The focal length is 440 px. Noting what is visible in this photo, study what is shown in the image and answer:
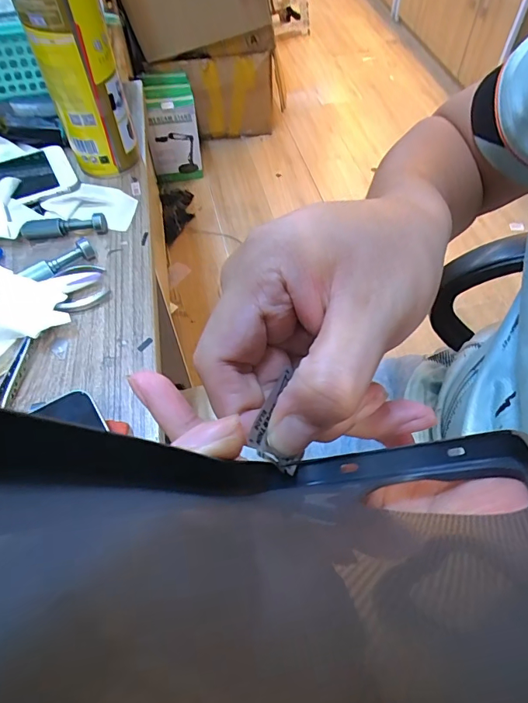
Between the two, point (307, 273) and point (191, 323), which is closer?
point (307, 273)

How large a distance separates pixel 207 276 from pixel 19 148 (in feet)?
3.166

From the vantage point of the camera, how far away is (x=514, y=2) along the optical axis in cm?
147.9

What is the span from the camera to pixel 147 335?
345 millimetres

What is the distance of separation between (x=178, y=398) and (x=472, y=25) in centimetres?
215.9

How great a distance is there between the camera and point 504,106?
29.8 cm

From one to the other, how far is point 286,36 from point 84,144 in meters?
2.166

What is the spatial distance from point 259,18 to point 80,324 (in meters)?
1.993

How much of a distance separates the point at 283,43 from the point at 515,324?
229.0 centimetres

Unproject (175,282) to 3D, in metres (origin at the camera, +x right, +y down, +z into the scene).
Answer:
(-0.272, -0.212, 1.371)

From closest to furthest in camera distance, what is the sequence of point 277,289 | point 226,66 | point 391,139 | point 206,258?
point 277,289 < point 206,258 < point 226,66 < point 391,139

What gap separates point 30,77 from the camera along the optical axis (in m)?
0.493

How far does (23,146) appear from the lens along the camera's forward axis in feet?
1.570

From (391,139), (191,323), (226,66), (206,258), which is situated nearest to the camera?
(191,323)

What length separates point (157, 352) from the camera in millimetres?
343

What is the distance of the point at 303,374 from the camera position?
149 mm

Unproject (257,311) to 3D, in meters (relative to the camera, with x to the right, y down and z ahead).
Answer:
(-0.002, -0.014, 0.161)

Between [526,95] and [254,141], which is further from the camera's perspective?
[254,141]

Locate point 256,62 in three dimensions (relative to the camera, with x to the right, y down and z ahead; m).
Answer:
(-0.026, -1.036, 1.591)

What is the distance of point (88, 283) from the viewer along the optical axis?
0.365 metres

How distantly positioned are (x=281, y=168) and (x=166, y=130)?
428 millimetres

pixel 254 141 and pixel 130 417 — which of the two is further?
pixel 254 141

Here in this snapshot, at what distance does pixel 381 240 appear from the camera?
168 millimetres
